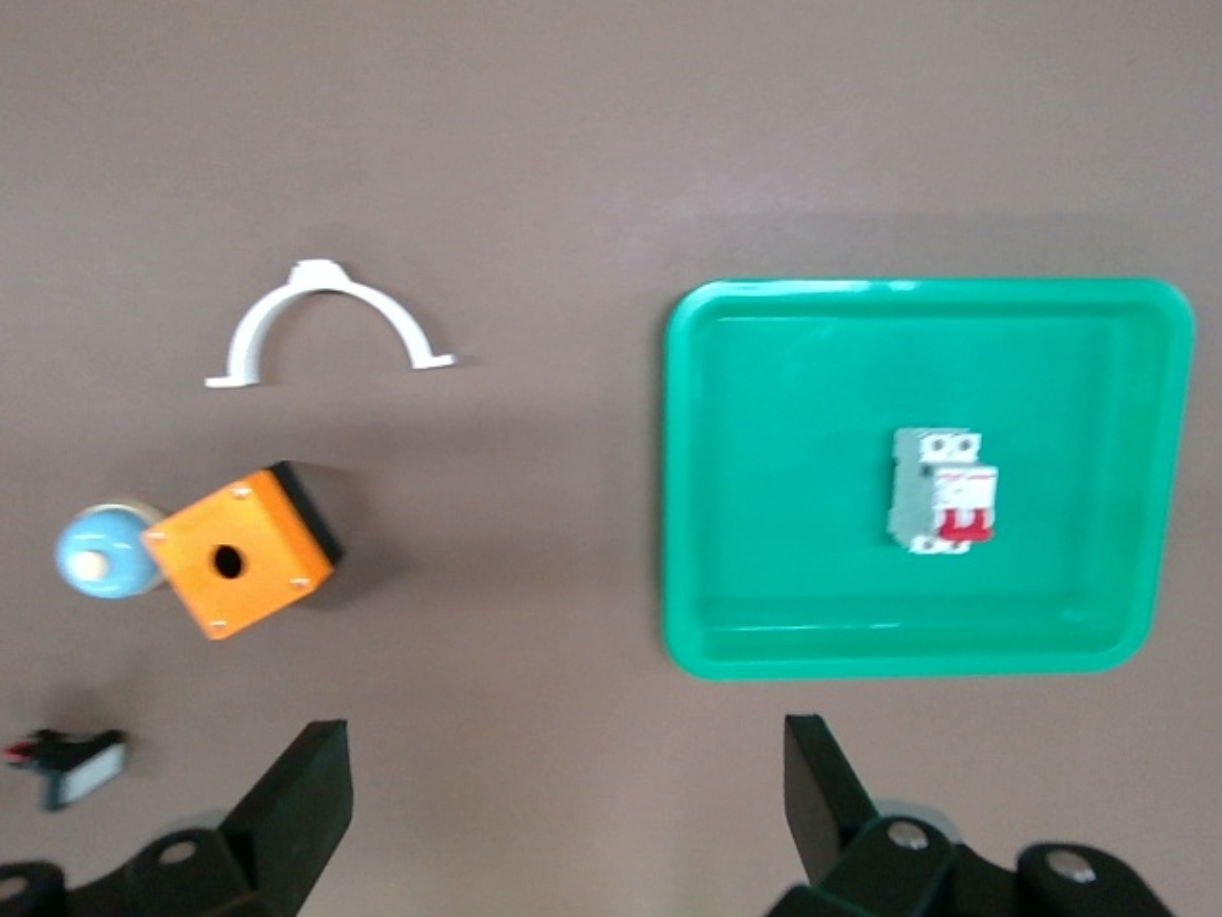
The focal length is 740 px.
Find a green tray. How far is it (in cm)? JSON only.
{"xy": [795, 377], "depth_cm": 48.5}
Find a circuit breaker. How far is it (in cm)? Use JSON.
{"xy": [944, 495], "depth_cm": 43.7}
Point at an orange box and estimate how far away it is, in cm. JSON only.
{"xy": [249, 549], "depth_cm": 43.2}
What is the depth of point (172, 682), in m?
0.517
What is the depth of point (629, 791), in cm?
54.4
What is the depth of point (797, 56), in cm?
44.5
